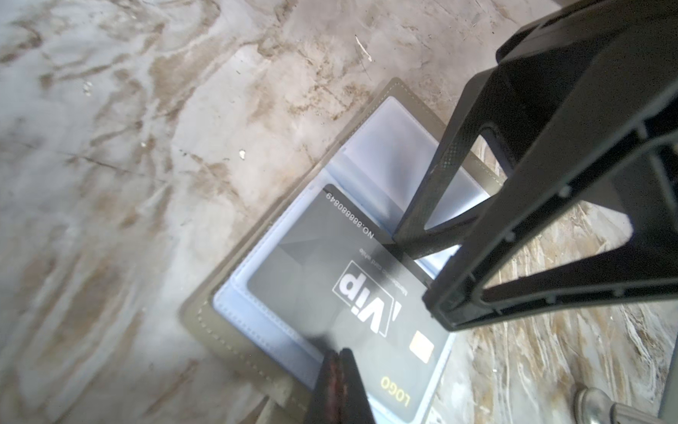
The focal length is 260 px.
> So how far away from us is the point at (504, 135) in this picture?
10.4 cm
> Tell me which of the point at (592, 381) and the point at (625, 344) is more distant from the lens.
The point at (625, 344)
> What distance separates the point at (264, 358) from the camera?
9.1 cm
